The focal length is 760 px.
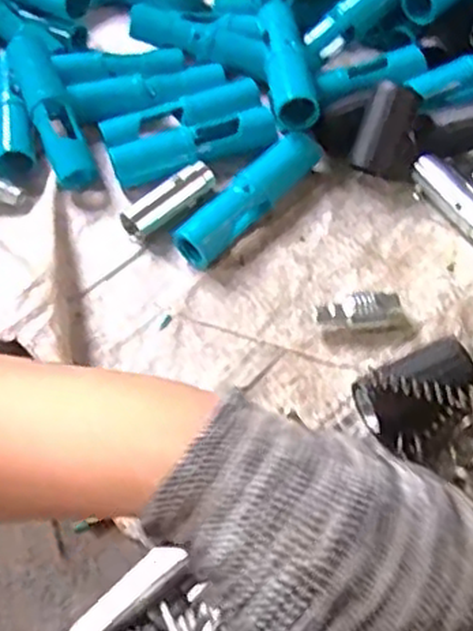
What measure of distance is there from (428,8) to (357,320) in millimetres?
267

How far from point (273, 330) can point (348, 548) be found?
27.7 centimetres

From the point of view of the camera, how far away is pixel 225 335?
469 millimetres

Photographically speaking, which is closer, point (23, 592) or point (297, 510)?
point (297, 510)

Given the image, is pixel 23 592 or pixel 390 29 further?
pixel 390 29

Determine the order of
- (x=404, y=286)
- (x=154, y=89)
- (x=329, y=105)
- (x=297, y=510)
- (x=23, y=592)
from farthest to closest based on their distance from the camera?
(x=154, y=89), (x=329, y=105), (x=404, y=286), (x=23, y=592), (x=297, y=510)

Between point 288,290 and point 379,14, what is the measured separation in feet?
0.832

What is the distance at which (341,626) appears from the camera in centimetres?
19.3

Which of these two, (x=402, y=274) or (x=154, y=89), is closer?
(x=402, y=274)

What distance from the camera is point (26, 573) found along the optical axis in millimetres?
393

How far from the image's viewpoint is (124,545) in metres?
0.402

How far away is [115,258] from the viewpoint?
50.9cm

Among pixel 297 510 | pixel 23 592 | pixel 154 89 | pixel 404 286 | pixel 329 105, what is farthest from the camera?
pixel 154 89

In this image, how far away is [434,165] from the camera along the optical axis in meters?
0.506

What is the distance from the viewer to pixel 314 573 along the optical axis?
0.643ft

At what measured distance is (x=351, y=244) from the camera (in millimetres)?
502

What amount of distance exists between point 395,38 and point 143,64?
202 mm

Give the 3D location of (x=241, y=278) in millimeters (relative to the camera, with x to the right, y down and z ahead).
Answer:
(4, -24, 493)

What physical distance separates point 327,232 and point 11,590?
0.283 meters

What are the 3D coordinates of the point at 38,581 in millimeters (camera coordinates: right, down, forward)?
(-97, 130, 390)

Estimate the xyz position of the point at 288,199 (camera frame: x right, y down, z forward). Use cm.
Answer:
(3.6, -8.1, 52.9)

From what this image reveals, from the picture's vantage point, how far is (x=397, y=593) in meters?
0.193

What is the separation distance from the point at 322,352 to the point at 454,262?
0.360 feet
